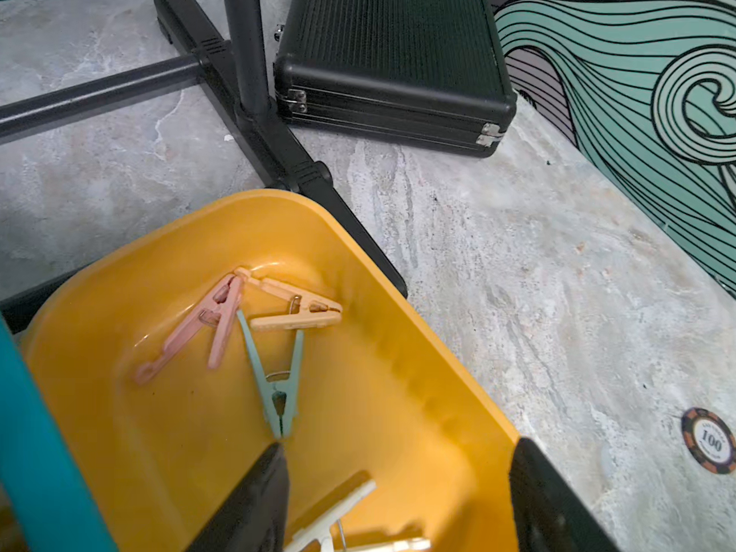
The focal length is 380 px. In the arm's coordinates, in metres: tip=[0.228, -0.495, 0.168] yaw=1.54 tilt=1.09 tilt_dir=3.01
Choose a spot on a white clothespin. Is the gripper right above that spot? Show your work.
White clothespin: pixel (317, 532)
Where the gripper would land: (351, 489)
Offset right in the image ≈ -0.016 m
Offset up in the image ≈ -0.018 m
Image right, in the arm's axes = (cos(yaw), sin(yaw)) = (cos(1.54), sin(1.54)) = (0.031, 1.000)
Image up, in the arm's axes = (-sin(yaw), cos(yaw)) = (-1.000, 0.031)
Move = offset right × image right + offset up × image up = -0.016 × (0.031, 1.000) + (-0.018) × (-1.000, 0.031) = (0.018, -0.017) m
New position = tip + move = (0.228, -0.495) + (0.018, -0.017) = (0.246, -0.512) m
Length of the move = √(0.018² + (-0.017)²) = 0.025 m
Lined up (within 0.02 m)? 0.025 ≥ 0.02, so no
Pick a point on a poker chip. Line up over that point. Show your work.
Poker chip: pixel (709, 437)
Where the gripper would land: (351, 489)
Offset right in the image ≈ 0.256 m
Offset up in the image ≈ 0.032 m
Image right, in the arm's axes = (cos(yaw), sin(yaw)) = (cos(1.54), sin(1.54)) = (0.031, 1.000)
Image up, in the arm's axes = (-sin(yaw), cos(yaw)) = (-1.000, 0.031)
Move = offset right × image right + offset up × image up = 0.256 × (0.031, 1.000) + 0.032 × (-1.000, 0.031) = (-0.024, 0.257) m
New position = tip + move = (0.228, -0.495) + (-0.024, 0.257) = (0.204, -0.238) m
Length of the move = √((-0.024)² + 0.257²) = 0.258 m
Lined up before the move (within 0.02 m)? 0.258 ≥ 0.02, so no
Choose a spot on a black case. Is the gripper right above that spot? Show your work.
Black case: pixel (390, 64)
Where the gripper would land: (351, 489)
Offset right in the image ≈ 0.008 m
Offset up in the image ≈ 0.285 m
Image right, in the arm's axes = (cos(yaw), sin(yaw)) = (cos(1.54), sin(1.54)) = (0.031, 1.000)
Image up, in the arm's axes = (-sin(yaw), cos(yaw)) = (-1.000, 0.031)
Move = offset right × image right + offset up × image up = 0.008 × (0.031, 1.000) + 0.285 × (-1.000, 0.031) = (-0.285, 0.017) m
New position = tip + move = (0.228, -0.495) + (-0.285, 0.017) = (-0.057, -0.478) m
Length of the move = √((-0.285)² + 0.017²) = 0.286 m
Lined up (within 0.02 m)? 0.286 ≥ 0.02, so no
